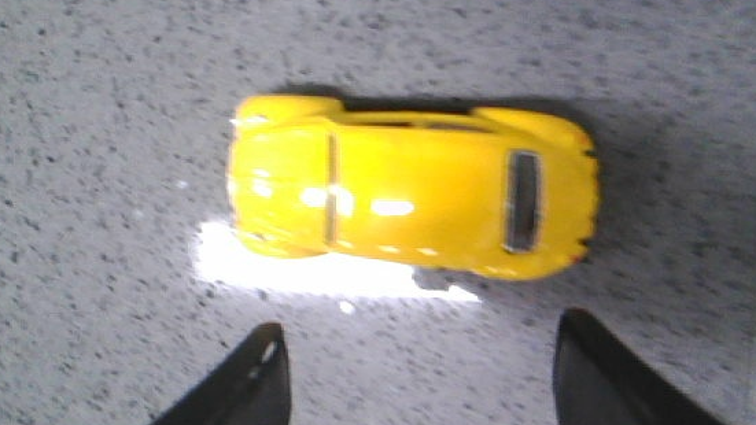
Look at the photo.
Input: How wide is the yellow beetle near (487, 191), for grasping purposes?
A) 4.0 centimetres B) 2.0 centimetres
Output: A
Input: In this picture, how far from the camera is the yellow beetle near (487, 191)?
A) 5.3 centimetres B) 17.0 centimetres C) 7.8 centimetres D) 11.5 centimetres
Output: B
